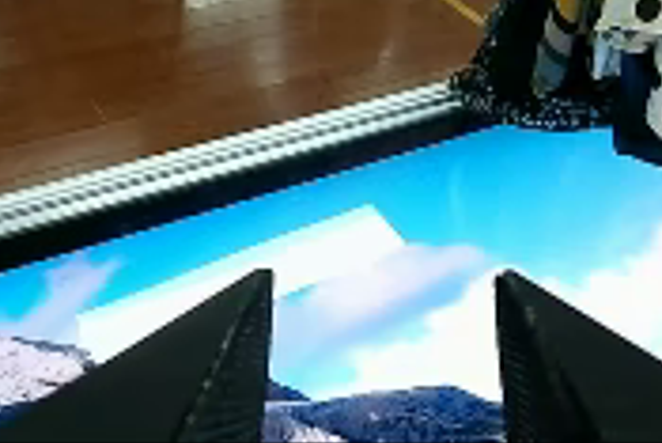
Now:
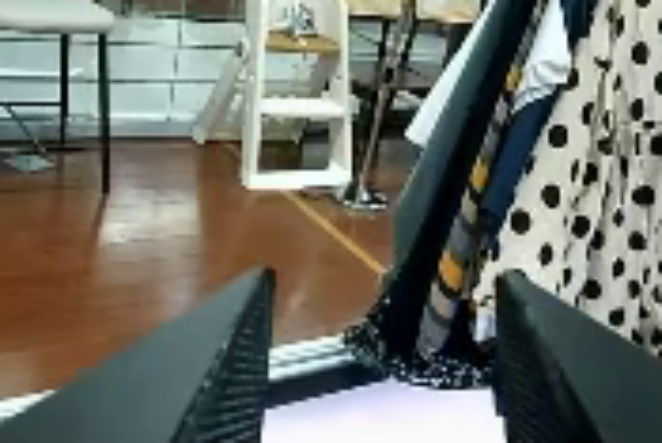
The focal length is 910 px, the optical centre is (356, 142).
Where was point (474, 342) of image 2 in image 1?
[591, 80]
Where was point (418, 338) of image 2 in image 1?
[531, 78]
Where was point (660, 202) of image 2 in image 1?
out of view
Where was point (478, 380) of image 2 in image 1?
[596, 119]
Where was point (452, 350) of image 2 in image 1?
[568, 89]
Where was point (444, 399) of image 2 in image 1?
[559, 143]
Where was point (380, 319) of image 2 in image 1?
[487, 62]
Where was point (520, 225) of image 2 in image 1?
out of view
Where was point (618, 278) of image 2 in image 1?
out of view
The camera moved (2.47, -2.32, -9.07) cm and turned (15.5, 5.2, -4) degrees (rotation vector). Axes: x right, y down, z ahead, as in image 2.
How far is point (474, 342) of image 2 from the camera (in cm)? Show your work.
In image 1: (591, 80)
Lens distortion: small
With the camera's turn undone = (591, 80) rotated by (-15.5, -5.2, 4) degrees = (503, 341)
Disparity in x = 503 − 474 = 29 px
Pixels from centre = 503 − 356 = 147 px
Depth = (focal length × move right − pixels from centre × move ahead) / disparity = (910 × 2.47 − 147 × (-9.07)) / 29 = (2247.7 − (-1333.29)) / 29 = 3580.99 / 29 = 123.5 cm
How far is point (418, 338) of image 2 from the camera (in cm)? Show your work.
In image 1: (531, 78)
Lens distortion: small
With the camera's turn undone = (531, 78) rotated by (-15.5, -5.2, 4) degrees = (444, 336)
Disparity in x = 444 − 418 = 26 px
Pixels from centre = 444 − 356 = 88 px
Depth = (focal length × move right − pixels from centre × move ahead) / disparity = (910 × 2.47 − 88 × (-9.07)) / 26 = (2247.7 − (-798.16)) / 26 = 3045.86 / 26 = 117.1 cm
